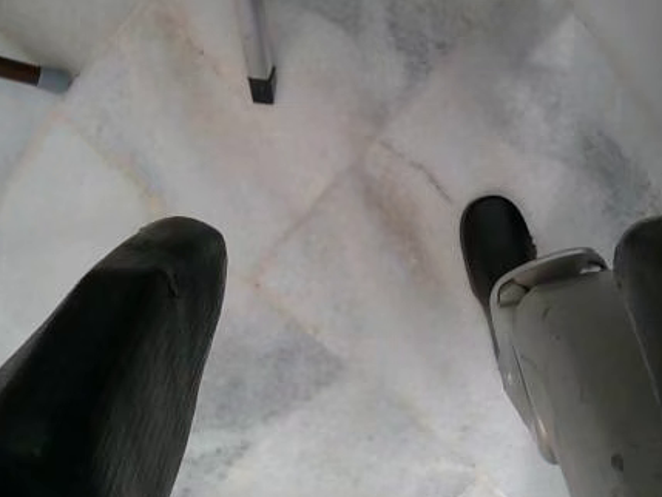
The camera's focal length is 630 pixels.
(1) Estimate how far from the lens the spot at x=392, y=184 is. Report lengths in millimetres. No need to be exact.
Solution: Approx. 632 mm.
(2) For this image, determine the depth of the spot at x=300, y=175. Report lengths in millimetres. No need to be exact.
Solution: Approx. 643 mm.
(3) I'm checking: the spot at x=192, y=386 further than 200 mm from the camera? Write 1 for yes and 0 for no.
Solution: 0
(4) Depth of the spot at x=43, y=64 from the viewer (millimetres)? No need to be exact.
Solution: Approx. 662 mm.
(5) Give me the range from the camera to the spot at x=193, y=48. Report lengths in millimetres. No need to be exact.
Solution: Approx. 641 mm.
